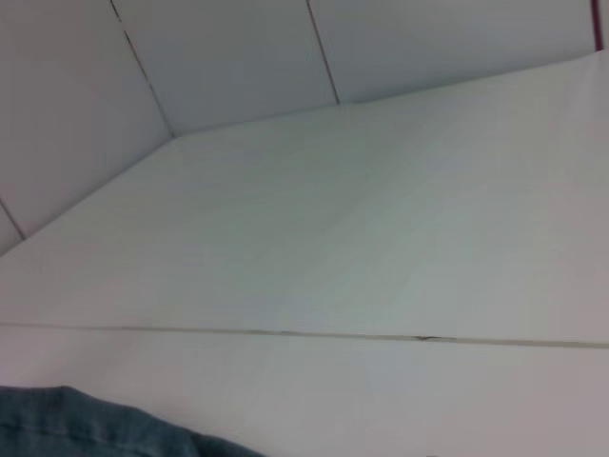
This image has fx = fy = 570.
Prompt: how far the spot at column 132, row 205 from the spot at column 523, row 42
Give it in centimetres. Reply in plain English.
Response: The estimated distance from the spot at column 523, row 42 to the spot at column 132, row 205 is 62.4 cm.

Prompt: The spot at column 549, row 438 and the spot at column 543, row 399: distance? Give it in centimetres. Reply in plain English.
Response: In the real scene, the spot at column 549, row 438 and the spot at column 543, row 399 are separated by 2.7 cm, point to point.

Prompt: Relative to the spot at column 549, row 438, how far back does the spot at column 175, row 74 sit? Give it in centimetres. Reply in plain English.
Response: The spot at column 175, row 74 sits deeper in the scene than the spot at column 549, row 438, by 77.4 cm.

Prompt: What is the depth value of the spot at column 559, row 268? Give it in centimetres. Reply in plain English.
Response: Measured from the camera, the spot at column 559, row 268 is 40.8 cm away.

Prompt: From the camera, how far is the spot at column 523, row 42? Give it in centimetres. Reply in plain English.
Response: The distance between the lens and the spot at column 523, row 42 is 80.6 cm.

